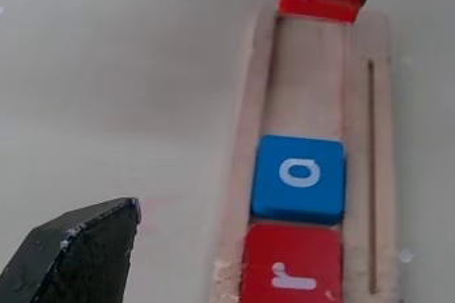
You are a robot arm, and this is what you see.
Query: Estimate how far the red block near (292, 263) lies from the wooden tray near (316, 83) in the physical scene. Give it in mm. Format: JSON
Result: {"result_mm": 85}
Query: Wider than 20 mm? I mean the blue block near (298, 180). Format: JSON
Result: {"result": true}
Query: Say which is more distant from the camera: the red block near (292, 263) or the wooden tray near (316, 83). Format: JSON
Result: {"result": "wooden tray"}
